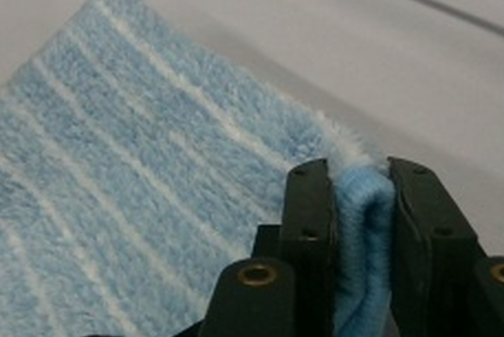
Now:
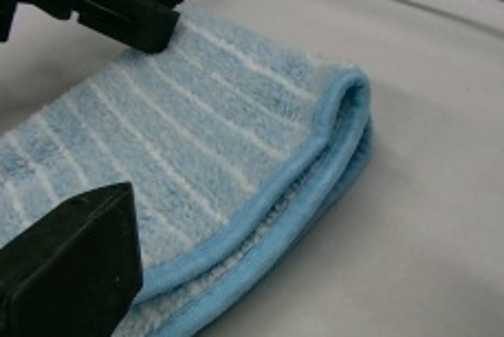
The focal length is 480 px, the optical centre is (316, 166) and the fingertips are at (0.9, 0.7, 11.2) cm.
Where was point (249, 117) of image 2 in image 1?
[236, 221]
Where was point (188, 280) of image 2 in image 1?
out of view
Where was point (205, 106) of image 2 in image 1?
[165, 190]
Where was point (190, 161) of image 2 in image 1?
[145, 294]
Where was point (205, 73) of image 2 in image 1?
[158, 130]
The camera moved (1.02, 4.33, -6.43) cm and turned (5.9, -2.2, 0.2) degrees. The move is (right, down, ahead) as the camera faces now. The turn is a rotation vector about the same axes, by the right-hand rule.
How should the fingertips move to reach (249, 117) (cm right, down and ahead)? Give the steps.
In image 1: (236, 221)
Lens distortion: small
With the camera's turn undone = (236, 221) rotated by (-5.9, 2.2, -0.2) degrees = (254, 272)
Shift in y = 272 - 117 = 155 px
Pixels from centre = 272 - 166 = 106 px
Depth = (focal length * move down - pixels from centre * move ahead) / shift = (480 * 4.33 - 106 * (-6.43)) / 155 = (2078.4 - (-681.58)) / 155 = 2759.98 / 155 = 17.8 cm
Right of the camera = (x - centre x) * depth / focal length = (249 - 316) * 17.8 / 480 = -2.5 cm
Down from the camera = (y - centre y) * depth / focal length = (117 - 166) * 17.8 / 480 = -1.8 cm
From the fingertips = (right, down, depth) - fingertips = (-2.5, -1.8, 17.8) - (0.9, 0.7, 11.2) = (-3.4, -2.5, 6.6) cm
Would the fingertips close on that exact spot? no
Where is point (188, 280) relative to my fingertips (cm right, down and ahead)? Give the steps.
In image 1: out of view, so can't triangulate
Estimated depth: about 14.7 cm
Right of the camera = (x - centre x) * depth / focal length = (188 - 316) * 14.7 / 480 = -3.9 cm
Down from the camera = (y - centre y) * depth / focal length = (280 - 166) * 14.7 / 480 = 3.5 cm
From the fingertips = (right, down, depth) - fingertips = (-3.9, 3.5, 14.7) - (0.9, 0.7, 11.2) = (-4.8, 2.8, 3.5) cm
Would the fingertips close on that exact spot? no
